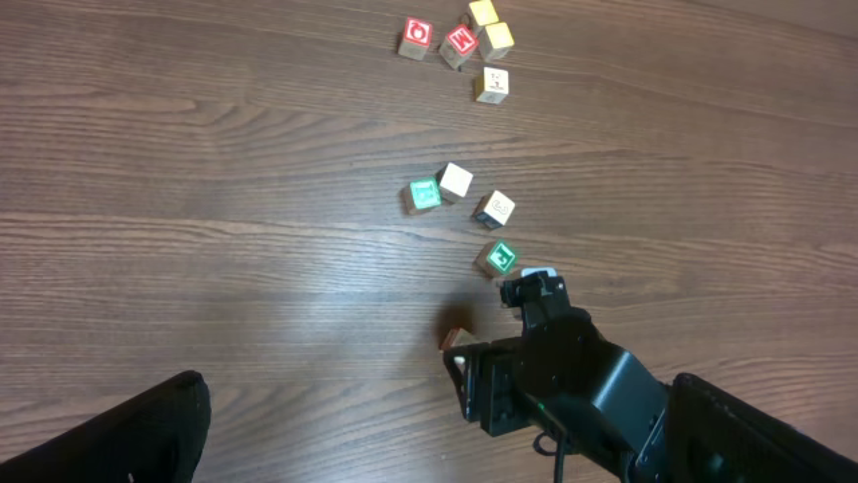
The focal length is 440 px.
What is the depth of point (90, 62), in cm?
41.4
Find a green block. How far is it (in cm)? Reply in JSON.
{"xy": [424, 187], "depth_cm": 46.3}
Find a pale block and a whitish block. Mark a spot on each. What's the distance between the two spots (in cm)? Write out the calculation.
Pale block: at (492, 212), depth: about 48.3 cm
Whitish block: at (453, 179), depth: about 47.4 cm
Gap in the image plane: about 5.6 cm
Depth gap = 48.3 - 47.4 = 0.9 cm
Total distance = sqrt(gap in the image plane^2 + depth gap^2) = sqrt(5.6^2 + 0.9^2) = 5.7 cm
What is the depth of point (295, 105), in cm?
46.6
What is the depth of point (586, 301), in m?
0.539
